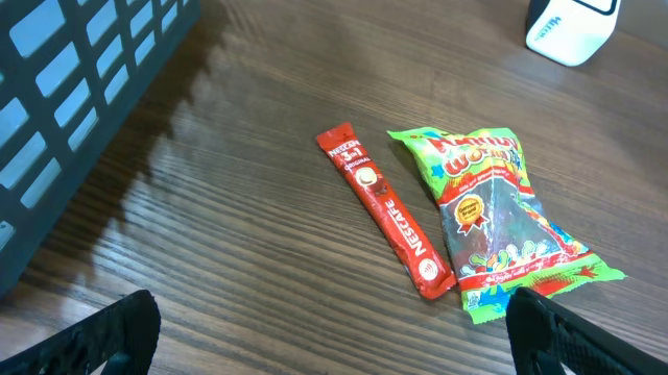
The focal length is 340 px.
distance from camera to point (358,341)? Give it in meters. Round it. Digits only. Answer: 0.22
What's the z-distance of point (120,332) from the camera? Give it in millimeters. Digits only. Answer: 76
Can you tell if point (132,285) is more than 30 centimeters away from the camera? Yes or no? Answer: no
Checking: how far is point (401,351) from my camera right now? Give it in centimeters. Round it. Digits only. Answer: 23
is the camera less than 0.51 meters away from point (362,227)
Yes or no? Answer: yes
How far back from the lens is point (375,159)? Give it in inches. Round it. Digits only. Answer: 12
